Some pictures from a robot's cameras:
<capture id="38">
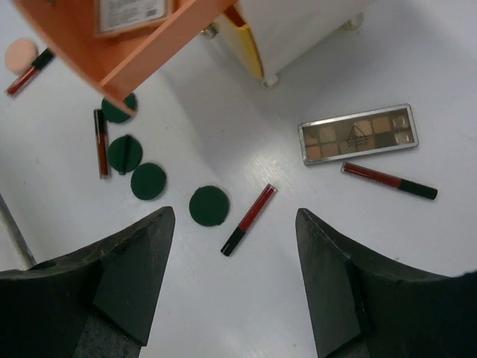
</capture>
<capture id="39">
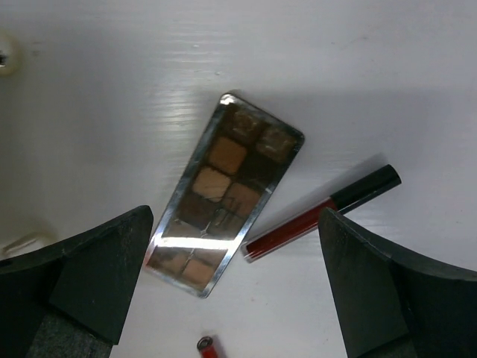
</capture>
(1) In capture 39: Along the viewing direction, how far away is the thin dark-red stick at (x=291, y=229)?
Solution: approximately 0.181m
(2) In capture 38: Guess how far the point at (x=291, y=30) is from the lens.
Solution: approximately 0.241m
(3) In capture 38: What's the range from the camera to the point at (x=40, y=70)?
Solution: approximately 0.472m
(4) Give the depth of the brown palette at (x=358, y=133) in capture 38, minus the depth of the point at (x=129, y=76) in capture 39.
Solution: 0.180m
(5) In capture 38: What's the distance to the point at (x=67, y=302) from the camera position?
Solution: approximately 0.062m
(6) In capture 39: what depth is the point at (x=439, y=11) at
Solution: approximately 0.147m
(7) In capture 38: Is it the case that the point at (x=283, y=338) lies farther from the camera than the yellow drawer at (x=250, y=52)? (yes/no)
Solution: yes
